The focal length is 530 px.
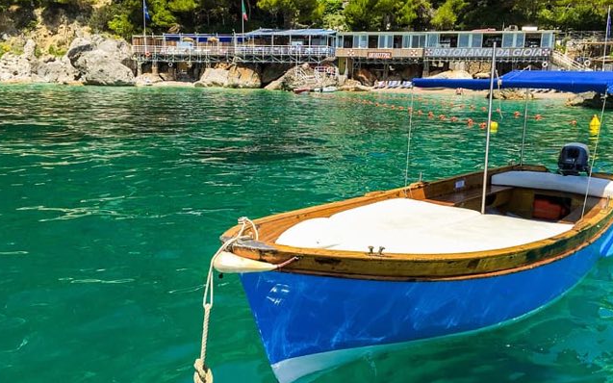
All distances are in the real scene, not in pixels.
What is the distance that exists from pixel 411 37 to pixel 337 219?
5498 cm

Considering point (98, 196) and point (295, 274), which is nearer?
point (295, 274)

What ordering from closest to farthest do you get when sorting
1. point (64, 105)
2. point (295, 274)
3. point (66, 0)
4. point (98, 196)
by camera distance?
point (295, 274), point (98, 196), point (64, 105), point (66, 0)

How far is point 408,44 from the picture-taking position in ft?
192

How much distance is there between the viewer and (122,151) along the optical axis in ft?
63.2

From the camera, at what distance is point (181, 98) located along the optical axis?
44580 mm

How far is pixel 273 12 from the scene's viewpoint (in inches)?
2620

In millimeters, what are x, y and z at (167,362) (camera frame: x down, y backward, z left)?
(1982, -6189, 1608)

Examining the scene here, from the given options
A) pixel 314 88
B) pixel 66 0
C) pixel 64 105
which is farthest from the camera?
pixel 66 0

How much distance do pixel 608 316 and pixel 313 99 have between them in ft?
129

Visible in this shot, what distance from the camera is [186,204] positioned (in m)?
12.5

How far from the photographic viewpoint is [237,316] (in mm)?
7376

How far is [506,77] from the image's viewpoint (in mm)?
9546

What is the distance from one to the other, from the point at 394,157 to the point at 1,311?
47.4 feet

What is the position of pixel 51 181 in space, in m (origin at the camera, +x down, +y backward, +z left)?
(-0.28, -14.46, 6.94)

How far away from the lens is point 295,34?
196 ft

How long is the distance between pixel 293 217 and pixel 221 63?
57.7 meters

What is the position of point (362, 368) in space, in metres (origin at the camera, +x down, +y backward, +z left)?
(2.02, -6.09, -0.64)

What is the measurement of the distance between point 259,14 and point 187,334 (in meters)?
69.3

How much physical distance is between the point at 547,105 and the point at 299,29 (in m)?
33.5

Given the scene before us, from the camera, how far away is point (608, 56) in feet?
166

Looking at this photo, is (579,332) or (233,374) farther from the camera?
(579,332)

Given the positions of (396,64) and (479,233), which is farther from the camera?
(396,64)
